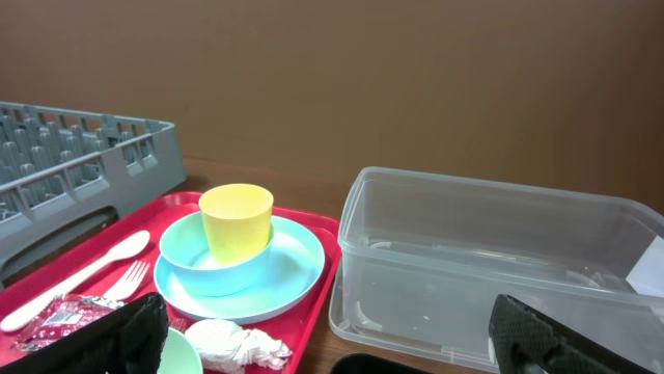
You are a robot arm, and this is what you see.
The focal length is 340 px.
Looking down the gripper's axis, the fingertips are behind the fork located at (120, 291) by 0.192 m.
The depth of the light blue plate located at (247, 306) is 0.334 m.
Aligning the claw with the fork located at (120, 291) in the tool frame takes 0.213 m to the left and 0.168 m down.
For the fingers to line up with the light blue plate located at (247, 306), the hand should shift 0.082 m to the left.
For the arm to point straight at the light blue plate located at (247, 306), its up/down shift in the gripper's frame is 0.177 m down.
